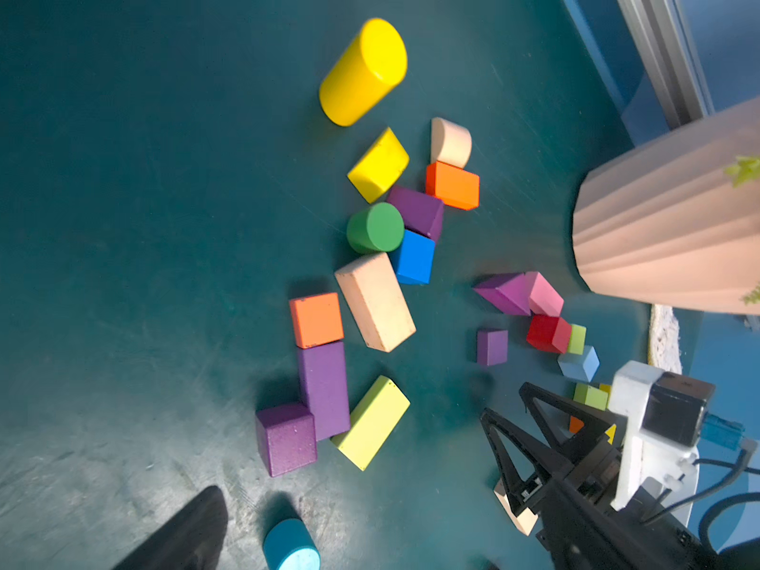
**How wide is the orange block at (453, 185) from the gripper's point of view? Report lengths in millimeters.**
30 mm

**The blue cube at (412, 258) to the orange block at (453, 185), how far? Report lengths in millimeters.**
81 mm

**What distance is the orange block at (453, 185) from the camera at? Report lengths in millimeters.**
263 mm

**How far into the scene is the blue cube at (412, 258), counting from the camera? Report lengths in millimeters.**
227 mm

